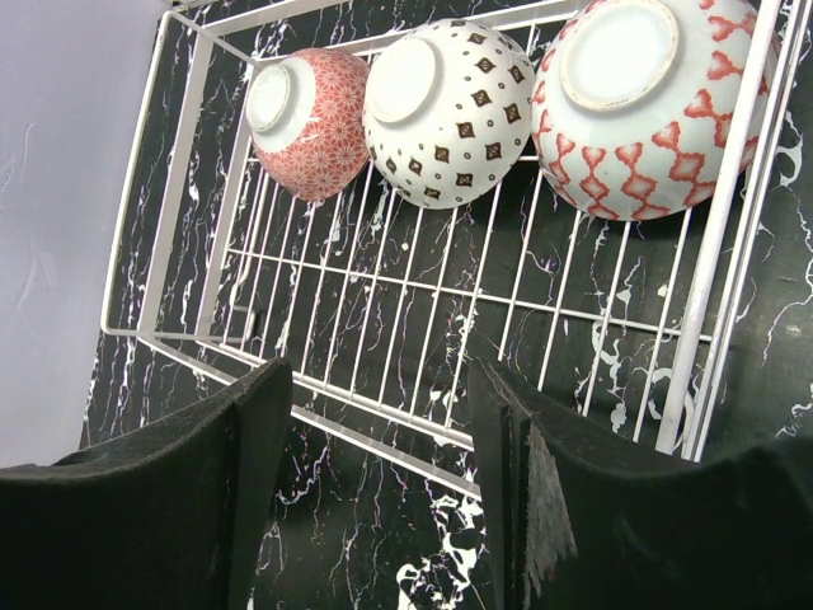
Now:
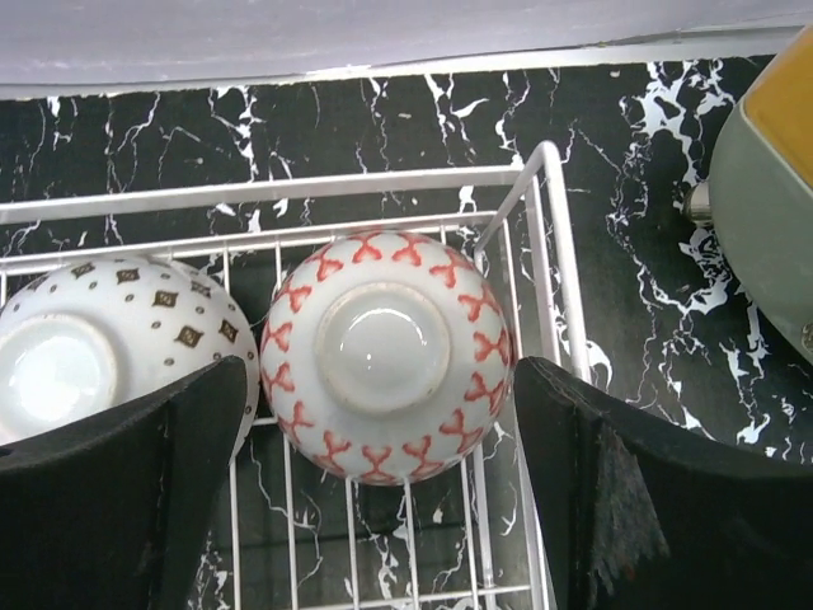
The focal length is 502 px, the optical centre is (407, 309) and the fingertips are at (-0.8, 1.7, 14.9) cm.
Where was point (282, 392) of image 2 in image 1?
[537, 105]
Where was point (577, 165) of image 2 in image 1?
out of view
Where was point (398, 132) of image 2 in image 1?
out of view
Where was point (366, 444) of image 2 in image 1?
[586, 145]
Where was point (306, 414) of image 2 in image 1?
[548, 120]
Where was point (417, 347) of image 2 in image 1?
[648, 43]
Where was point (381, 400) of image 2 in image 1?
[601, 95]
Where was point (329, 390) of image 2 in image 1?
[565, 92]
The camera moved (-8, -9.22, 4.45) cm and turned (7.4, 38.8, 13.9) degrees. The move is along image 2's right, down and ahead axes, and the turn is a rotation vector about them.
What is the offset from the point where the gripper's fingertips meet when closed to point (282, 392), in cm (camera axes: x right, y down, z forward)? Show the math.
Match in image 1: (537, 105)
Lens distortion: small
Corrected for the turn = (537, 105) rotated by (-7.4, -38.8, -13.9) degrees = (135, 182)
Shift in y = 182 - 392 = -210 px
Pixels from centre = 182 - 309 = -127 px
Depth = (focal length * move down - pixels from centre * move ahead) / shift = (502 * (-9.22) - (-127) * 4.45) / (-210) = (-4628.44 - (-565.15)) / (-210) = -4063.29 / (-210) = 19.3 cm
Right of the camera = (x - centre x) * depth / focal length = (282 - 407) * 19.3 / 502 = -4.8 cm
Down from the camera = (y - centre y) * depth / focal length = (392 - 309) * 19.3 / 502 = 3.2 cm
Offset = (right, down, depth) - fingertips = (-4.8, 3.2, 19.3) - (-0.8, 1.7, 14.9) = (-4.0, 1.5, 4.4) cm
Would the fingertips close on that exact spot? no
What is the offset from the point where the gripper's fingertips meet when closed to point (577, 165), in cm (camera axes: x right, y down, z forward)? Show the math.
Match in image 1: out of view, so can't triangulate
Depth ~ 29.7 cm
Right of the camera = (x - centre x) * depth / focal length = (577 - 407) * 29.7 / 502 = 10.1 cm
Down from the camera = (y - centre y) * depth / focal length = (165 - 309) * 29.7 / 502 = -8.5 cm
Offset = (right, down, depth) - fingertips = (10.1, -8.5, 29.7) - (-0.8, 1.7, 14.9) = (10.9, -10.2, 14.8) cm
Would the fingertips close on that exact spot? no
